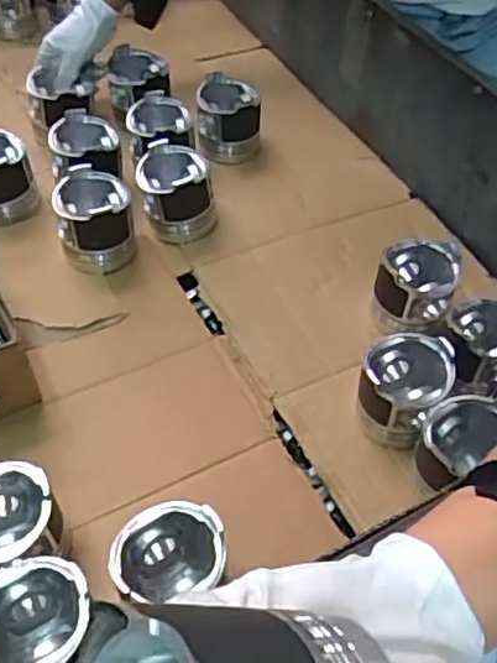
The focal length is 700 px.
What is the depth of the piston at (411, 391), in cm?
67.2
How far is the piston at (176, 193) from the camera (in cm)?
82.5
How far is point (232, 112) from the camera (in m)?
0.892
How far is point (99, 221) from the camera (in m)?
0.747
